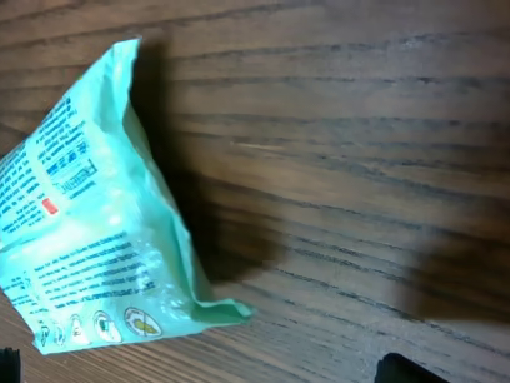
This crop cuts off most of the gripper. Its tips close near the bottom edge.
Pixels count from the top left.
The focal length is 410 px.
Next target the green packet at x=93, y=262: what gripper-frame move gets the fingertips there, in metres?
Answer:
left by 0.034 metres, up by 0.007 metres, forward by 0.039 metres
